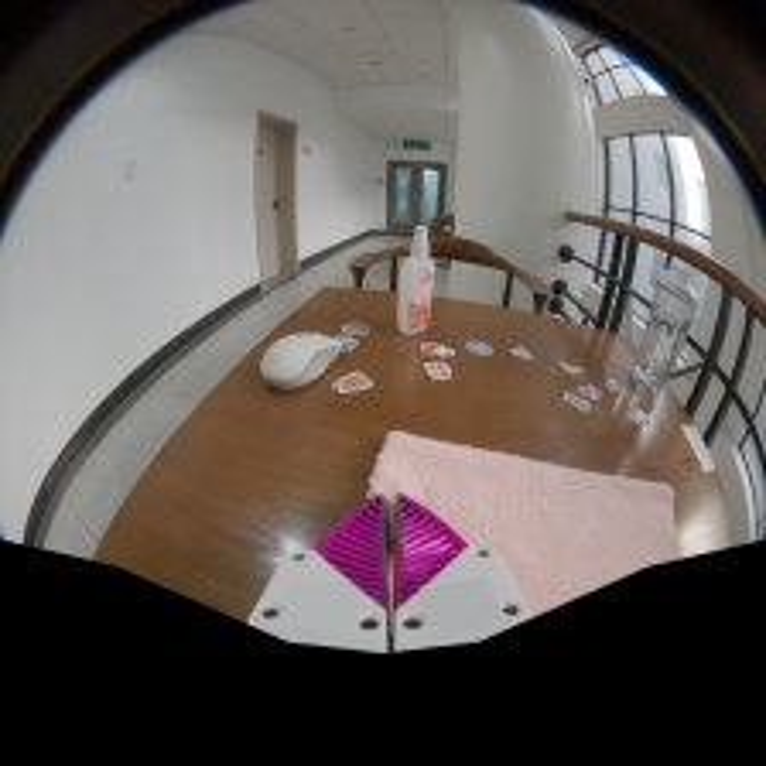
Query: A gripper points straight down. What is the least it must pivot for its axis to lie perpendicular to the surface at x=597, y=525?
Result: 2 deg
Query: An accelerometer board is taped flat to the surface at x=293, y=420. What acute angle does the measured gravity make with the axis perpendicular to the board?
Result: 0 deg
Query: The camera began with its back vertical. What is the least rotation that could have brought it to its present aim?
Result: 35 deg
